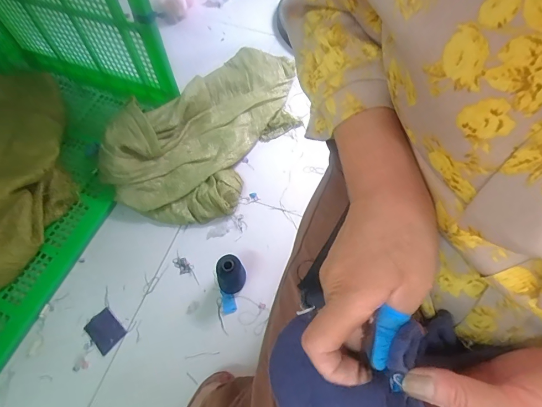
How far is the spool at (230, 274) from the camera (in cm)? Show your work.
Edges: (230, 254), (230, 294)
True size ≈ 8.6 cm
Size in the image = 294 - 254 = 40 px
Focal length ≈ 350 px
Depth = focal length * true size / size in the image = 350 * 8.6 / 40 = 75.2 cm
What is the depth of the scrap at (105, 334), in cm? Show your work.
Edges: (93, 316), (115, 345)
True size ≈ 7.7 cm
Size in the image = sqrt((115 - 93)^2 + (345 - 316)^2) = 36 px
Depth = focal length * true size / size in the image = 350 * 7.7 / 36 = 74.9 cm
